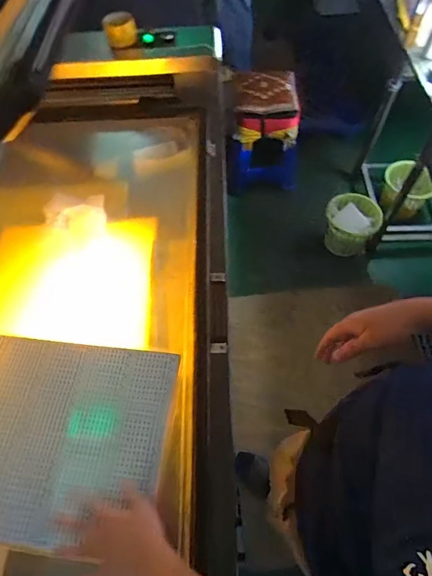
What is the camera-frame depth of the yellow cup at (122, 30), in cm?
106.4
